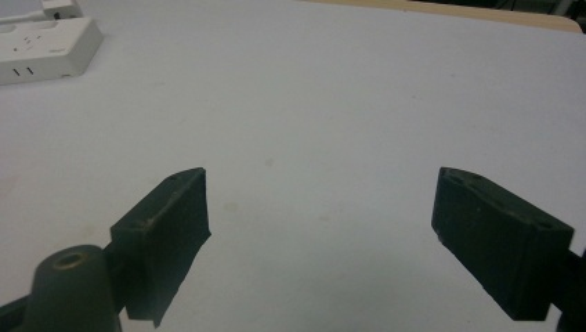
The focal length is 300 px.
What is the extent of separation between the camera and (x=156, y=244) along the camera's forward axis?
0.066 meters

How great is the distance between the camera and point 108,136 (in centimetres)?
24.3

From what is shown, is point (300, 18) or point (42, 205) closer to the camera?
point (42, 205)

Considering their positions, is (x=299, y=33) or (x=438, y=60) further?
(x=299, y=33)

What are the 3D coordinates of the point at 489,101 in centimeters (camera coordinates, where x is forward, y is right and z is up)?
(24.3, 16.1, 5.2)

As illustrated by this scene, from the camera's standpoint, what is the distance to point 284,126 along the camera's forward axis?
237mm

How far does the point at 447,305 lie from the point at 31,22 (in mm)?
492

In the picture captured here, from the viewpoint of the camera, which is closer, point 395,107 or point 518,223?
point 518,223

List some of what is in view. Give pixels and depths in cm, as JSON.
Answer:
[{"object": "power strip", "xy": [47, 44], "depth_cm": 30.9}]

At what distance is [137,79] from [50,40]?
10.8 centimetres

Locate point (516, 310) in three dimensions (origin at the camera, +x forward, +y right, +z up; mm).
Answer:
(69, 52, -34)

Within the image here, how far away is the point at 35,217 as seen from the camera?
19.1 cm

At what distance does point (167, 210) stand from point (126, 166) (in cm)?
17.3

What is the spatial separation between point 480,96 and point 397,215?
5.80 inches

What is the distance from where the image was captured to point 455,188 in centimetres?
8.6

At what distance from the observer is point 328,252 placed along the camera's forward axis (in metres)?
0.163

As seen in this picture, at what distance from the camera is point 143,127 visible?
0.247 m

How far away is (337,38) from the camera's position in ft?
1.102
